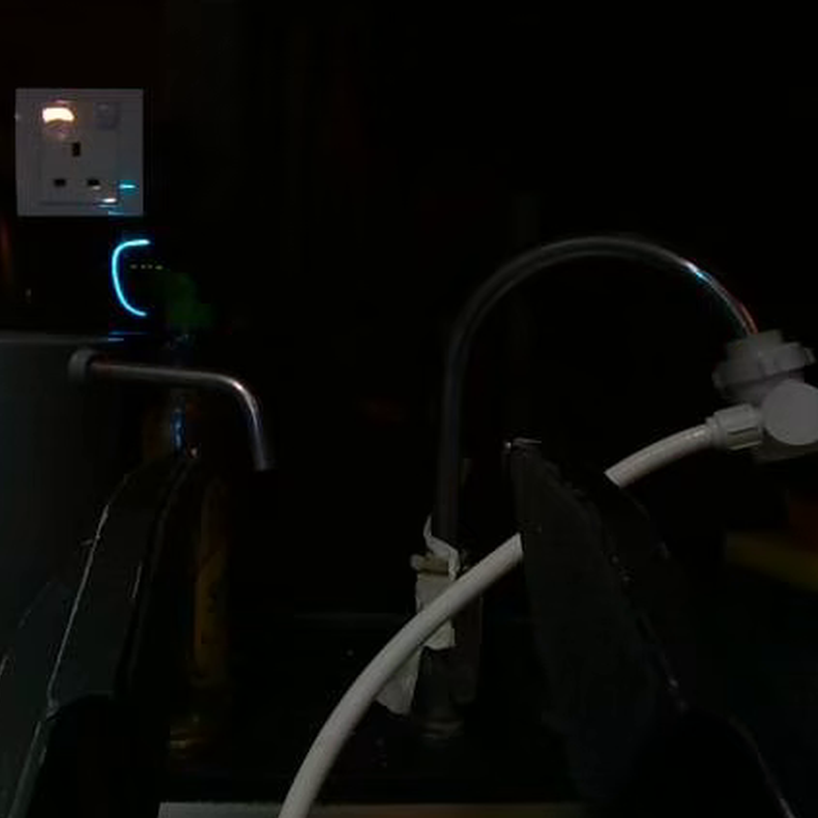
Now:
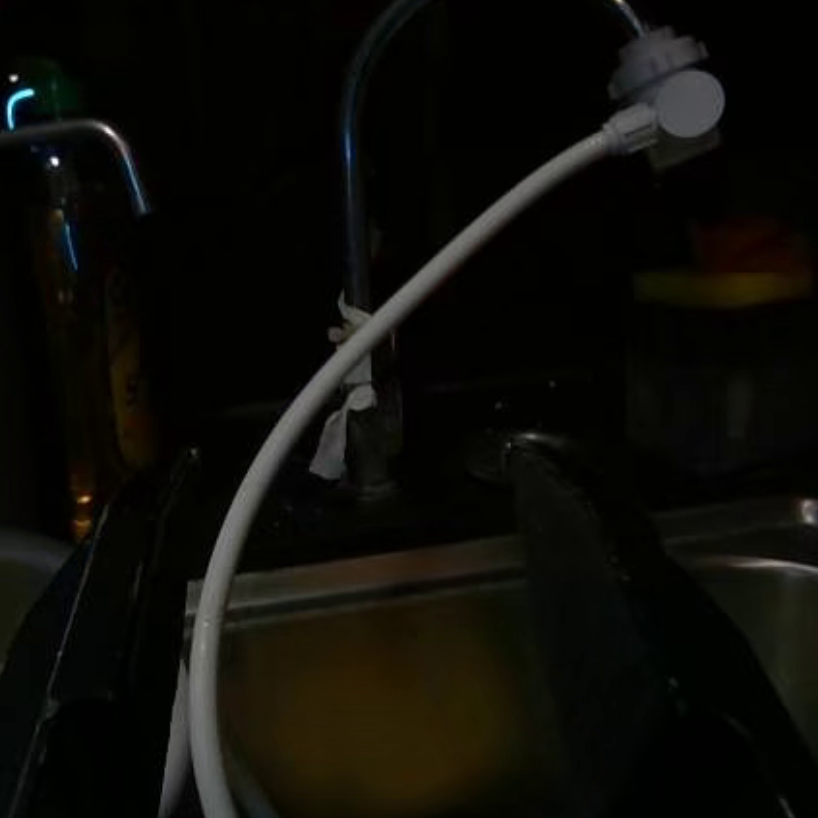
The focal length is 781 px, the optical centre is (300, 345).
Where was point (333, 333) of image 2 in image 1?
[415, 560]
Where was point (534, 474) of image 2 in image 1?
on the gripper
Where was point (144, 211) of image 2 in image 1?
[264, 467]
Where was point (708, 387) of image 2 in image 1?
[804, 670]
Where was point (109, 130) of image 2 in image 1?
[239, 386]
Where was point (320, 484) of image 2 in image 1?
[386, 716]
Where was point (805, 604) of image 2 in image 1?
out of view
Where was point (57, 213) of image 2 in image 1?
[171, 423]
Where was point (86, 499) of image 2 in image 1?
hidden
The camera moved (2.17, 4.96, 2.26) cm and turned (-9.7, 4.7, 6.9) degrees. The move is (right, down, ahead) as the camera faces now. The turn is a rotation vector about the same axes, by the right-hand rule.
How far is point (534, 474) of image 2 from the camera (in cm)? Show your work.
Match in image 1: it moves with the camera, so can't triangulate
Depth: about 9.7 cm
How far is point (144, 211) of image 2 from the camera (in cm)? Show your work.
Match in image 1: (264, 467)
Lens distortion: small
Corrected for the turn = (264, 467) rotated by (9.7, -4.7, -6.9) degrees = (207, 342)
Shift in y = 342 - 211 = 131 px
Pixels from centre = 342 - 345 = -3 px
Depth = (focal length * move down - pixels from centre * move ahead) / shift = (781 * 4.96 - (-3) * 2.26) / 131 = (3873.76 - (-6.78)) / 131 = 3880.54 / 131 = 29.6 cm
